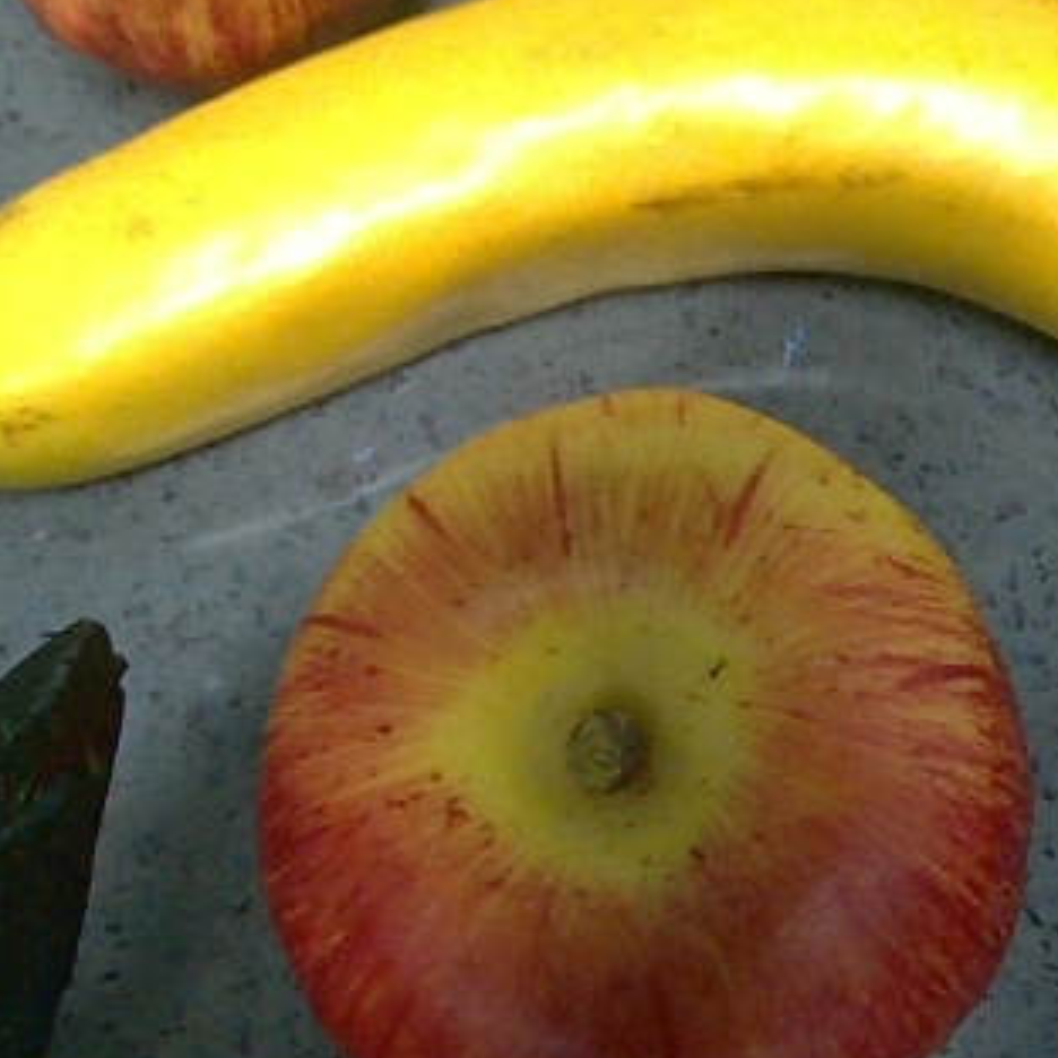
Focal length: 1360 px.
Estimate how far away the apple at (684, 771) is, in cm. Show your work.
Physical span ≈ 6.1 cm
Opposite edges: (262, 771), (1029, 771)
Span in pixels = 1029 - 262 = 767 px
Distance from the camera = focal length × physical span / span in pixels = 1360 × 6.1 / 767 = 10.8 cm
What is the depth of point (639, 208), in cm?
16.3
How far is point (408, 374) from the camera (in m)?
0.19
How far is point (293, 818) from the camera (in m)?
0.11
